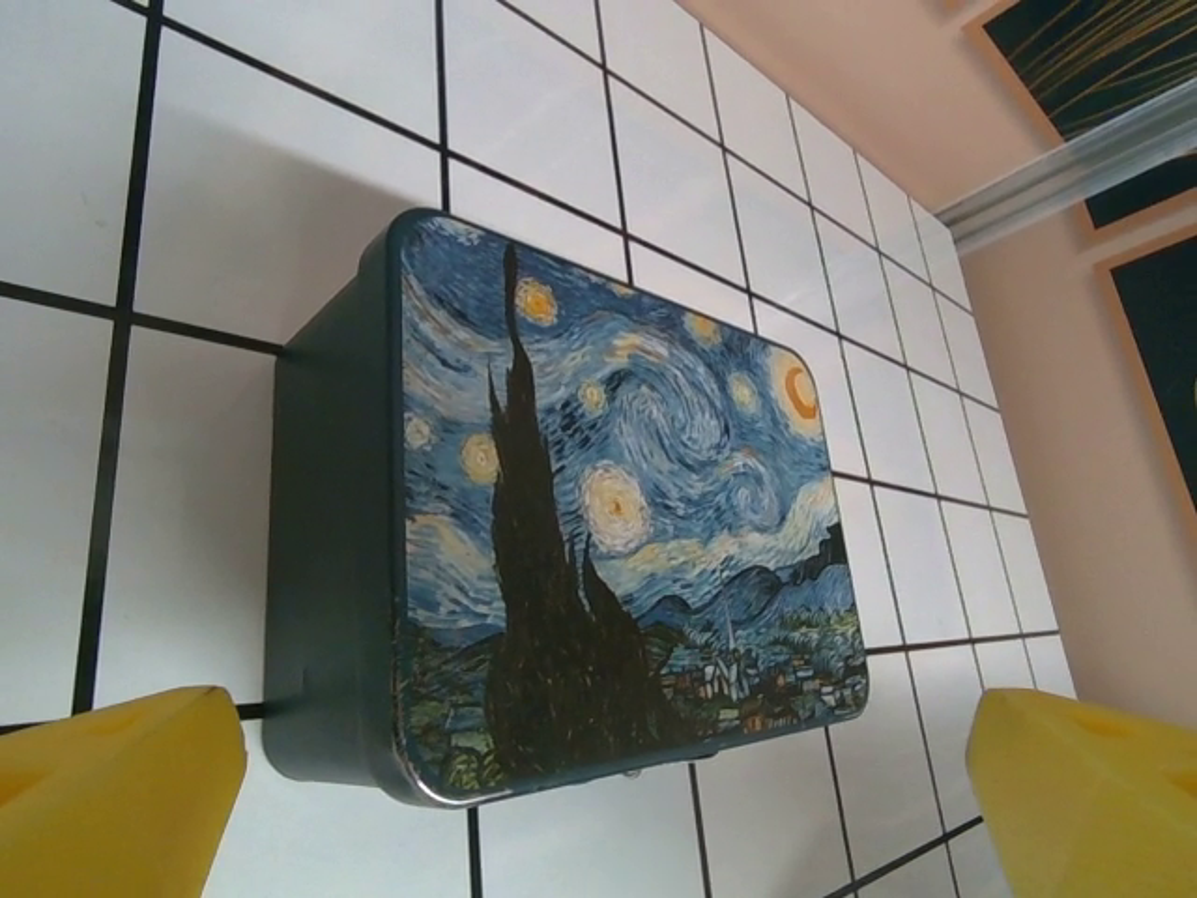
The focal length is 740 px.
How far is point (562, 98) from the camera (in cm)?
34.8
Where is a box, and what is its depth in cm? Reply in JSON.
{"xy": [618, 543], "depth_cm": 18.2}
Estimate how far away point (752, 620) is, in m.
0.210
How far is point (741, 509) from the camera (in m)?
0.221
